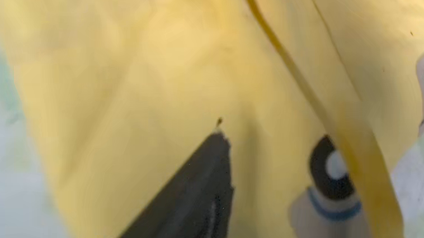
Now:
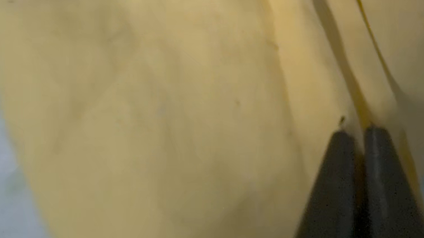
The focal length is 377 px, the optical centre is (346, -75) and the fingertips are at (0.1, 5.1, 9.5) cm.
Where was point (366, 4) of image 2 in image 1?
[345, 59]
